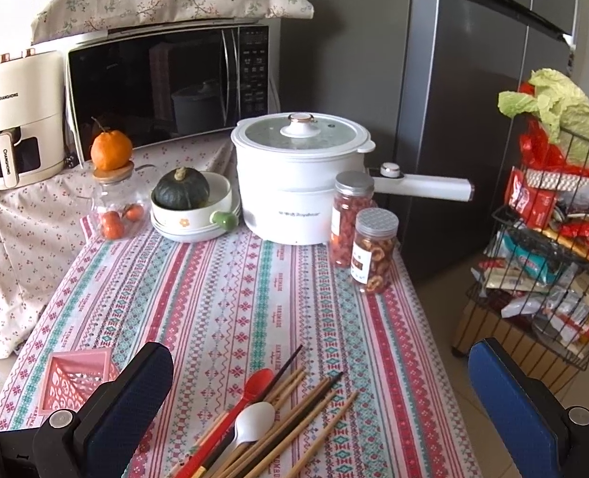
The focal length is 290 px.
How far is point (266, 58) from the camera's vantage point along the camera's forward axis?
750mm

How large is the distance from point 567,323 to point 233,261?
2.069ft

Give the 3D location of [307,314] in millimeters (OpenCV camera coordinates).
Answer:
(18, 109, 490)

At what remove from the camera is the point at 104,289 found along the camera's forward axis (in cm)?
51.4

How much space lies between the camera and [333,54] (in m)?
0.834

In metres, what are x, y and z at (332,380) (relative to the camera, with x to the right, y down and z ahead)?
(0.044, 0.170, 0.393)

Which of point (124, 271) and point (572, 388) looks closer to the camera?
point (124, 271)

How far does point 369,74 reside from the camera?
29.36 inches

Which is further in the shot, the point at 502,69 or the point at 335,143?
the point at 502,69

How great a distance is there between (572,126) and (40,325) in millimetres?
852

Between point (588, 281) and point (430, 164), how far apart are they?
43.5 centimetres

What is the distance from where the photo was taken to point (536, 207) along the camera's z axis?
477mm

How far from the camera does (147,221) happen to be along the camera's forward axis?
0.687 m

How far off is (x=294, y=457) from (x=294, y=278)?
29.4cm

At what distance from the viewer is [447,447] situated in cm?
30.1

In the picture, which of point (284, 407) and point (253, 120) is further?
point (253, 120)

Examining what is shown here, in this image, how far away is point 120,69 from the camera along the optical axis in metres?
0.595
